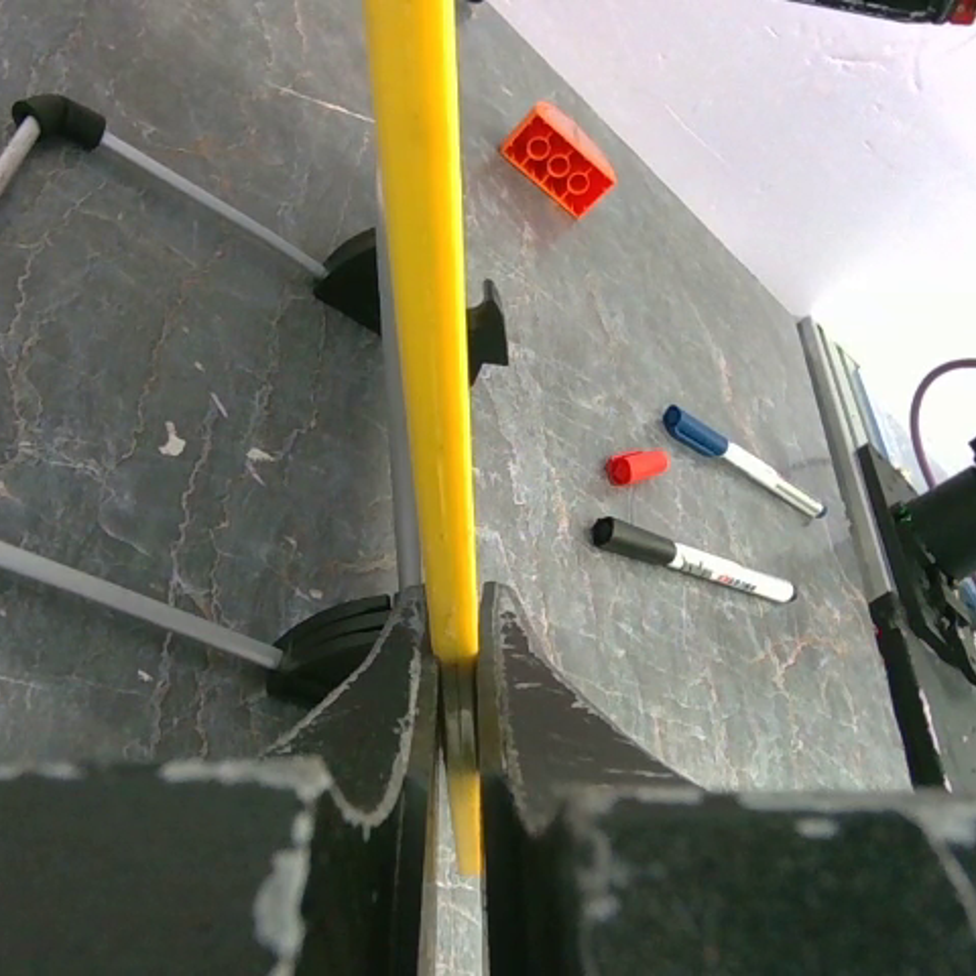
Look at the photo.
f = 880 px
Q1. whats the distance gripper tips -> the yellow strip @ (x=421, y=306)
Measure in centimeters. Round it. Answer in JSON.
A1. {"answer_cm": 8}

